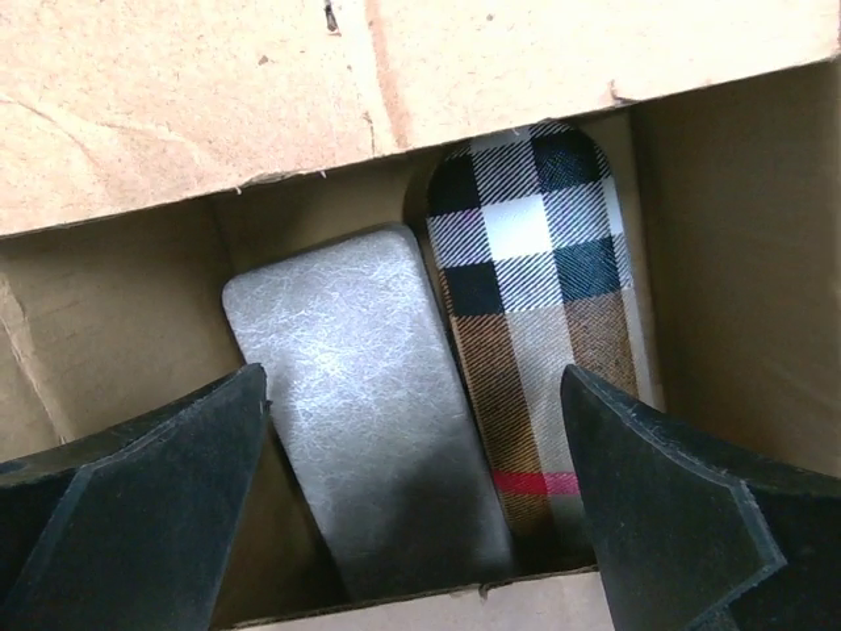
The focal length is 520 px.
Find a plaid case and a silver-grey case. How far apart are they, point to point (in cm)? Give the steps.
Plaid case: pixel (527, 235), depth ≈ 16.7 cm
Silver-grey case: pixel (339, 321), depth ≈ 17.2 cm
Difference across the image ≈ 6.8 cm
Depth difference = 17.2 - 16.7 = 0.5 cm
Distance = √(difference across the image² + depth difference²) = √(6.8² + 0.5²) = 6.8 cm
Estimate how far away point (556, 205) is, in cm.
16.5
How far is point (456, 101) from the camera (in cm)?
10.0
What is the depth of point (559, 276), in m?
0.17
